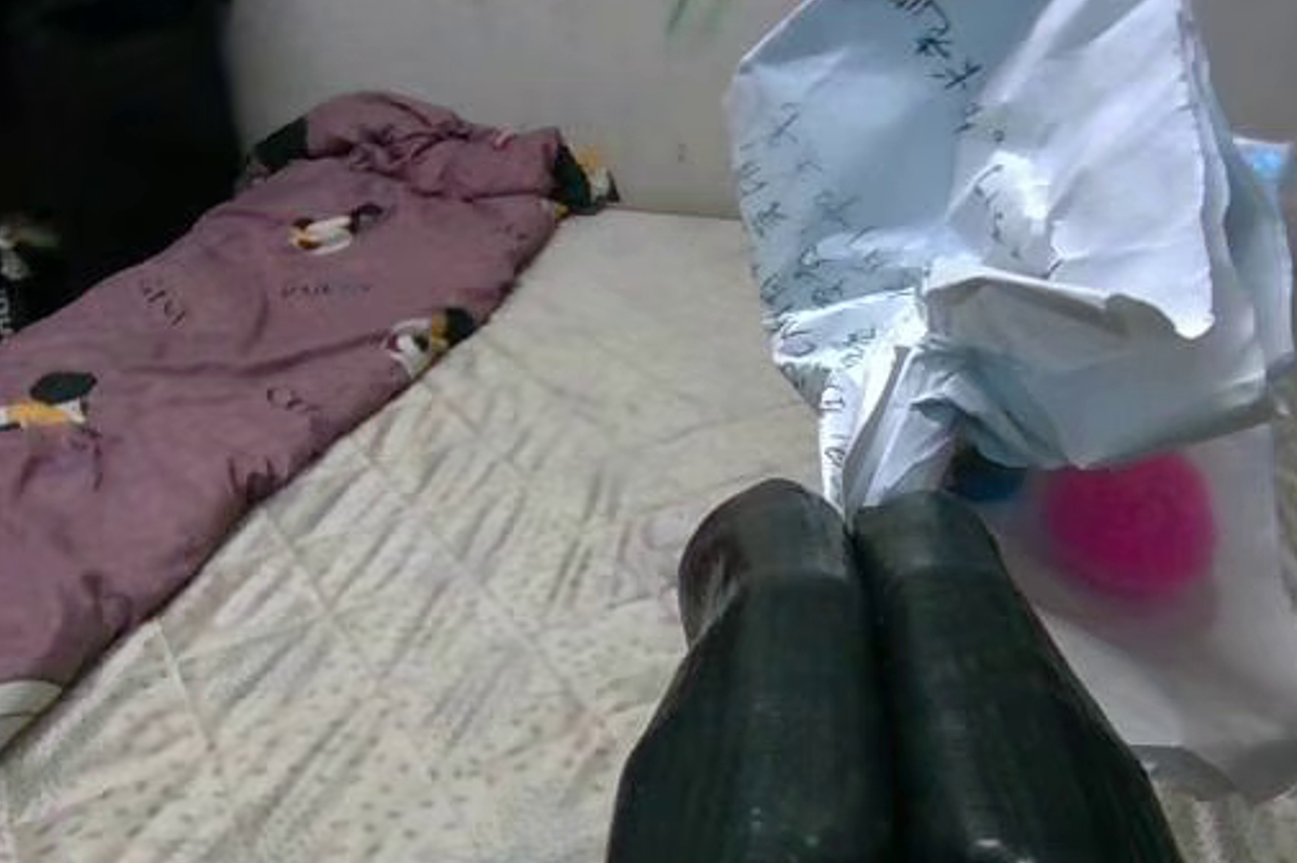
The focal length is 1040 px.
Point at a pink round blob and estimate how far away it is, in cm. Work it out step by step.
Location: (1128, 530)
Edge pixels: (1048, 543), (1213, 518)
Size in the image = √((1213 - 1048)² + (543 - 518)²) = 167 px
Real size ≈ 1.9 cm
Depth = focal length × real size / size in the image = 1040 × 1.9 / 167 = 11.8 cm
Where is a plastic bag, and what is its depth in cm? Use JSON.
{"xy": [1013, 222], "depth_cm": 12.4}
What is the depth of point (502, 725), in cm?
62.2
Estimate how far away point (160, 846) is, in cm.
54.4
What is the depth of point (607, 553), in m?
0.769
